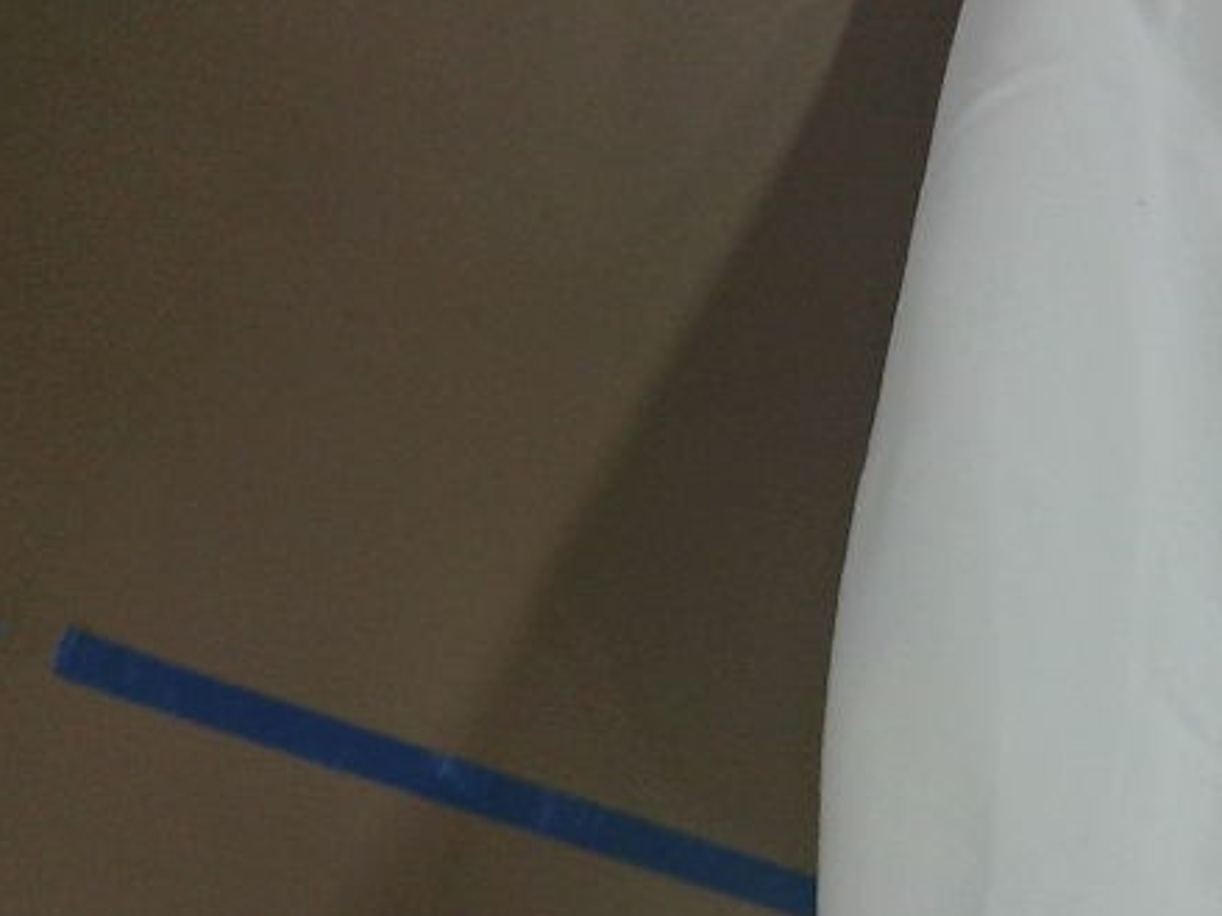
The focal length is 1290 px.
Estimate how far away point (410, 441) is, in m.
0.251
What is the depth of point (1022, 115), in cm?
25.8
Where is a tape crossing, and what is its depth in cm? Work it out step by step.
Position in the image: (104, 664)
Endpoints: (56, 650), (814, 904)
Span in the image = sqrt((814 - 56)^2 + (904 - 650)^2) = 799 px
True span: about 15.7 cm
Distance = focal length * true span / span in the image = 1290 * 15.7 / 799 = 25.3 cm
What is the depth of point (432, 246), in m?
0.247
